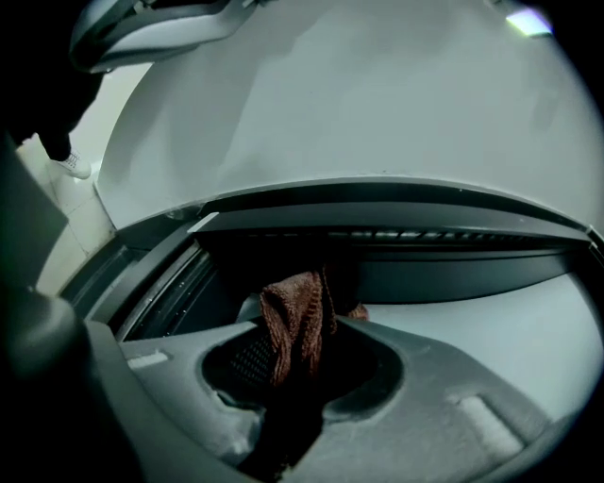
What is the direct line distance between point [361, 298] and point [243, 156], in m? 0.212 m
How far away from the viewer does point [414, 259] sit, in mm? 85 mm
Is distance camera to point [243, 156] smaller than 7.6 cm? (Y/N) N
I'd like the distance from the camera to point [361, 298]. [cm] 11.7 cm
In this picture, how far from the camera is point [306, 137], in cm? 13.5 cm
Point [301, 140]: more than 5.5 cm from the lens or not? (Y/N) Y
